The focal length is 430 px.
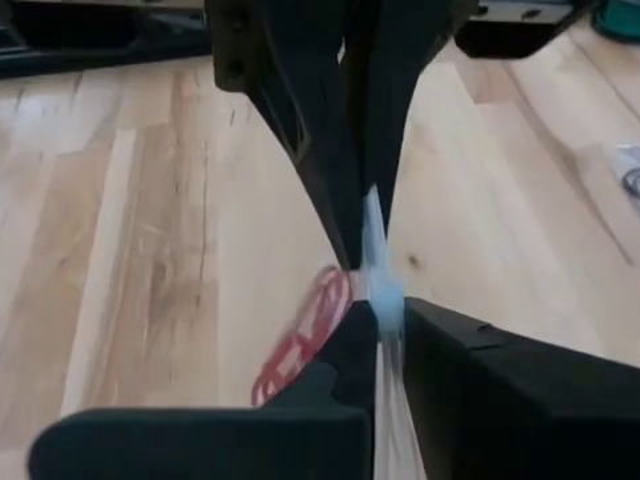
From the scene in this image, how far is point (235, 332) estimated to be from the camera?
0.262 meters

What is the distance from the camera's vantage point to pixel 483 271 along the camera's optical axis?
273 millimetres

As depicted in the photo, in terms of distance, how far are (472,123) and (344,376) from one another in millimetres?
338

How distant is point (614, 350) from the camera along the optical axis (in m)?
0.239

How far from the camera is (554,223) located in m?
0.291

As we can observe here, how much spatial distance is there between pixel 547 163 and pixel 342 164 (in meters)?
0.271

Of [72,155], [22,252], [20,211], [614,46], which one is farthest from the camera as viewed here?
[614,46]

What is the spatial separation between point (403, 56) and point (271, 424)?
0.351ft

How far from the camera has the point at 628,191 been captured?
0.303 meters

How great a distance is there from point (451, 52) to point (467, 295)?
26.2 centimetres

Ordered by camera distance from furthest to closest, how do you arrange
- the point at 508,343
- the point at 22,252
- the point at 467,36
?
1. the point at 22,252
2. the point at 467,36
3. the point at 508,343

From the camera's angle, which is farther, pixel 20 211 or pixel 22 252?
pixel 20 211

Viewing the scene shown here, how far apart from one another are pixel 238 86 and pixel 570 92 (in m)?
0.344

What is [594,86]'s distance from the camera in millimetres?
372

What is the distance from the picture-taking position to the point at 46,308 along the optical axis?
0.280 meters

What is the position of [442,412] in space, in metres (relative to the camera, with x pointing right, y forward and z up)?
(0.020, 0.071, -0.029)

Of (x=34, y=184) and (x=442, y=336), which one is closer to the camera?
(x=442, y=336)

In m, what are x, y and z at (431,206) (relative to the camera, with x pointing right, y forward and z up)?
(0.080, 0.307, 0.024)

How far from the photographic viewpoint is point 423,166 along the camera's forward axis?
329 millimetres

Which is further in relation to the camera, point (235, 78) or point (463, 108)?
point (463, 108)

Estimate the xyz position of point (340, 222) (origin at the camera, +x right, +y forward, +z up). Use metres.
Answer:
(0.006, 0.117, 0.005)

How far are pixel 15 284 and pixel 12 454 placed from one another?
0.361 ft

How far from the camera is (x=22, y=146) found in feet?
1.216
